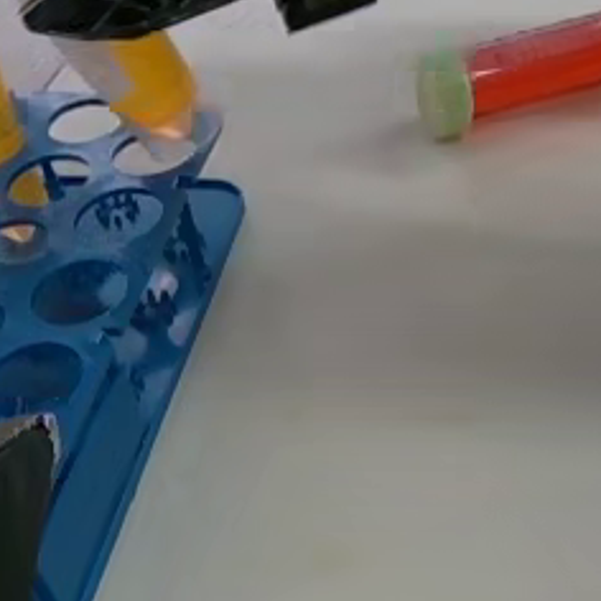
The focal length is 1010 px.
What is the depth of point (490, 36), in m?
0.440
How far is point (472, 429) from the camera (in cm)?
29.8
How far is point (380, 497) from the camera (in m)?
0.288
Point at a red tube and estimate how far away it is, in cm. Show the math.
Location: (569, 54)
Edge pixels: (556, 24), (574, 96)
Span in pixels = sqrt((574 - 556)^2 + (96 - 24)^2) = 74 px
Actual span: about 2.8 cm
Depth = focal length * actual span / span in pixels = 1010 * 2.8 / 74 = 38.2 cm
